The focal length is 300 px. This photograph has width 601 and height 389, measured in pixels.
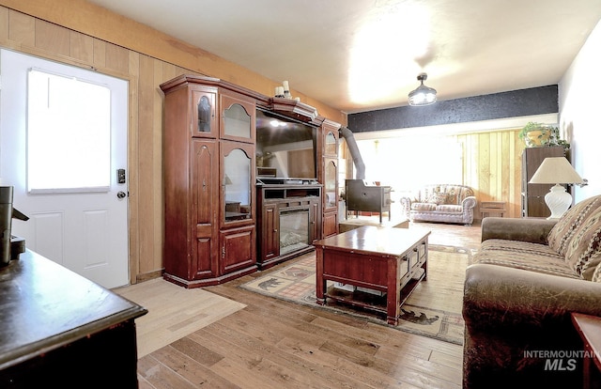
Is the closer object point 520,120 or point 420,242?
point 420,242

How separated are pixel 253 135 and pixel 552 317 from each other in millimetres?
2843

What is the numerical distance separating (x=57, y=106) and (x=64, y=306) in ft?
8.25

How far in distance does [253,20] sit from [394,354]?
300 cm

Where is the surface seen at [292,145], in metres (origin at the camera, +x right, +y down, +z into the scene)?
(-0.11, -0.65, 3.97)

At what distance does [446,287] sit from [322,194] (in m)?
2.12

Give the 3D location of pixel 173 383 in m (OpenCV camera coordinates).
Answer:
(-0.61, 0.90, 1.44)

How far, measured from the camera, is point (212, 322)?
81.1 inches

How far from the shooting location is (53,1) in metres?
2.35

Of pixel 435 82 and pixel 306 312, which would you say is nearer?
pixel 306 312

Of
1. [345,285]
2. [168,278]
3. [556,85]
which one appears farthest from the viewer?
[556,85]

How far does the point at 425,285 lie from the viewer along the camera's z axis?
9.14 feet

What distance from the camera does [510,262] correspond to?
176cm

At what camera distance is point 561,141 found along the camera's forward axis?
4.11 m

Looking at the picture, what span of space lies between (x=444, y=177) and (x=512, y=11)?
5183mm

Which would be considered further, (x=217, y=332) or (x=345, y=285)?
(x=345, y=285)

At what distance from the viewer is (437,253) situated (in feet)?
13.1

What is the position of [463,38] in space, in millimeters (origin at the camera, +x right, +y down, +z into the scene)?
(1776, -1694, 3289)

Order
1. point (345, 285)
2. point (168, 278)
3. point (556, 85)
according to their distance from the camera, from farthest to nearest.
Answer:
1. point (556, 85)
2. point (168, 278)
3. point (345, 285)

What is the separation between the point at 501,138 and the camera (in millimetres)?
6859

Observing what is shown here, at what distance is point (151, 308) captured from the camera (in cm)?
230

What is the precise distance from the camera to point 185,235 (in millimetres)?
2801

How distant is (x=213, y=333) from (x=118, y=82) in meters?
2.35
